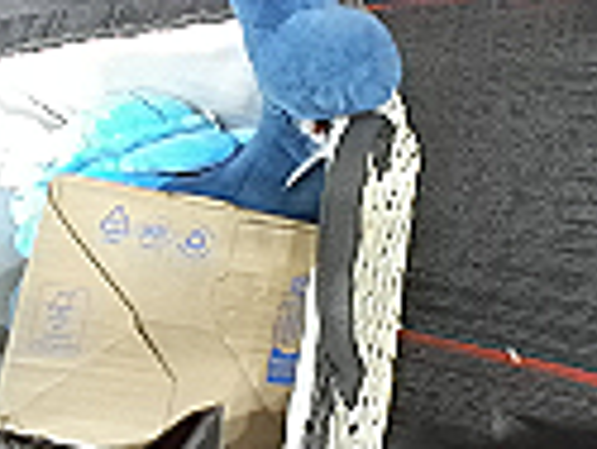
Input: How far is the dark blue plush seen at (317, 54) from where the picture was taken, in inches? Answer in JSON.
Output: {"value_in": 7.2}
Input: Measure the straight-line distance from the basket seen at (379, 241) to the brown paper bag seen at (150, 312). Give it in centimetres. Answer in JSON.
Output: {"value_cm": 12.9}
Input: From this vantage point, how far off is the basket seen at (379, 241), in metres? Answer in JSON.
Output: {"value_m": 0.233}
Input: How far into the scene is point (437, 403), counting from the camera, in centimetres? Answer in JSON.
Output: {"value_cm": 31.5}
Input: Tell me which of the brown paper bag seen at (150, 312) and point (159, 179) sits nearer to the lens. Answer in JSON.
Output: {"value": "brown paper bag seen at (150, 312)"}
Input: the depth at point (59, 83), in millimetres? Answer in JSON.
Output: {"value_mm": 369}
